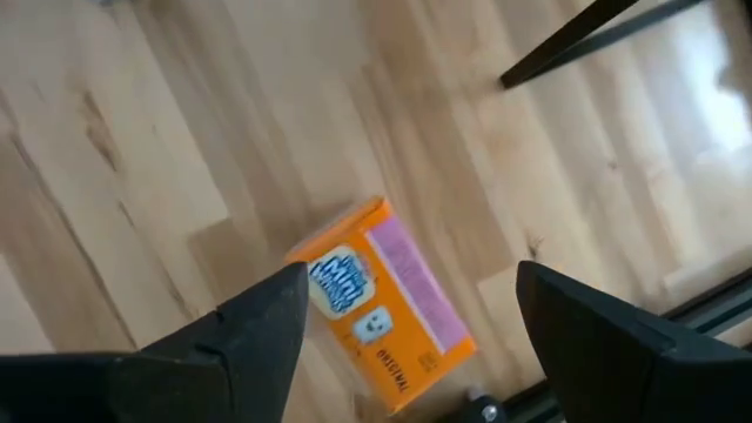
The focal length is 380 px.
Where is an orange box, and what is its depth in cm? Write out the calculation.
Position in the image: (383, 307)
Edge pixels: (331, 224), (436, 382)
Size in the image = sqrt((436 - 331)**2 + (382 - 224)**2) = 190 px
True size ~ 7.1 cm
Depth = focal length * true size / size in the image = 380 * 7.1 / 190 = 14.2 cm
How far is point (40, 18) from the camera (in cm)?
23.0
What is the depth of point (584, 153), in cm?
27.4
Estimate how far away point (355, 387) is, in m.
0.258
